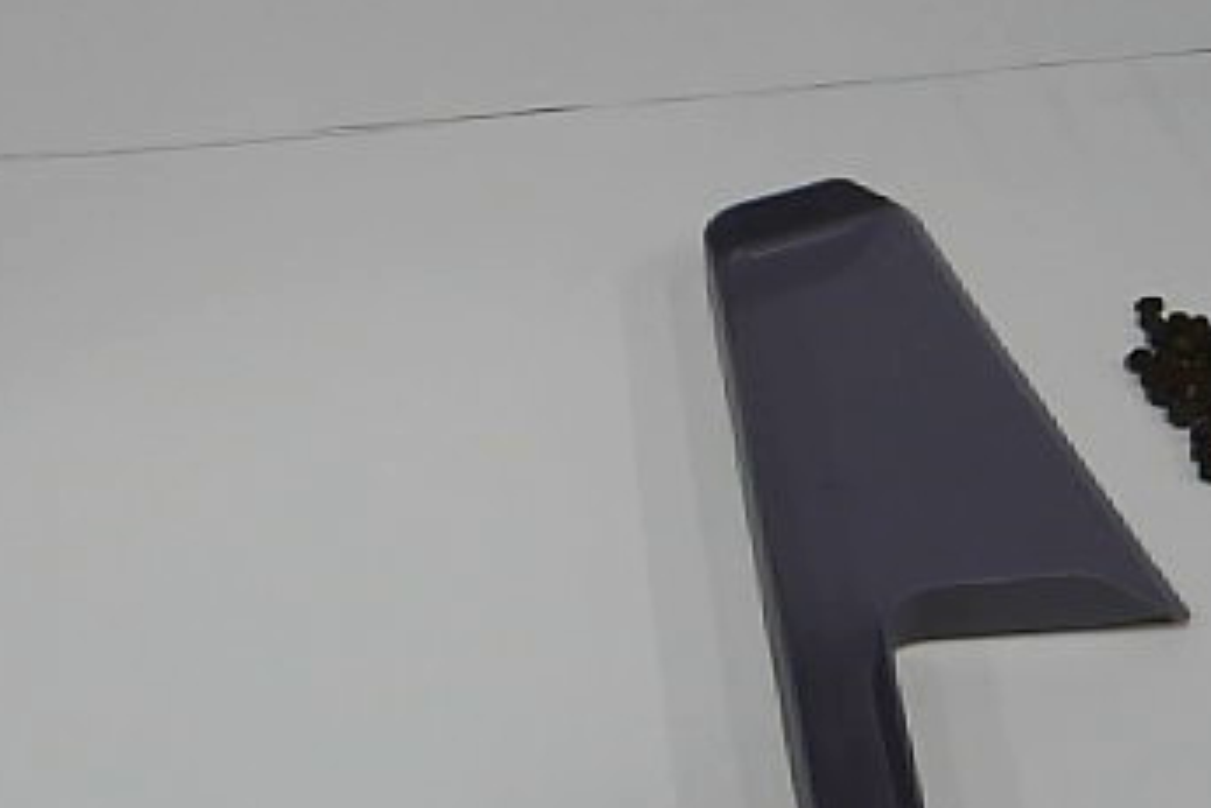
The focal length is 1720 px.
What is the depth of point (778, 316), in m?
0.57
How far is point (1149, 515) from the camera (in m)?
0.50
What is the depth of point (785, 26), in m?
0.69
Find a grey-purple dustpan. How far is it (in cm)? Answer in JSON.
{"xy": [890, 547], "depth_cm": 49.7}
